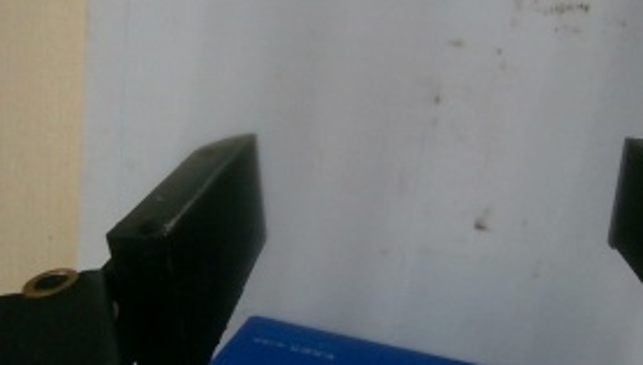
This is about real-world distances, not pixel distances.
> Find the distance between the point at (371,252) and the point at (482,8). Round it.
Best guess: 15 cm.
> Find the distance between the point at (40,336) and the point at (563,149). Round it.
Best guess: 26 cm.
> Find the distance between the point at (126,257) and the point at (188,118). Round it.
Best guess: 25 cm.
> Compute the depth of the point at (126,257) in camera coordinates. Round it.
Roughly 7 cm.
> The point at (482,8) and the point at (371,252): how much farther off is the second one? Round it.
About 5 cm.
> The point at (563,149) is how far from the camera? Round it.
It's roughly 26 cm from the lens.
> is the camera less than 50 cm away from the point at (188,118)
Yes.
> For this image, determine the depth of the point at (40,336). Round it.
Close to 6 cm.
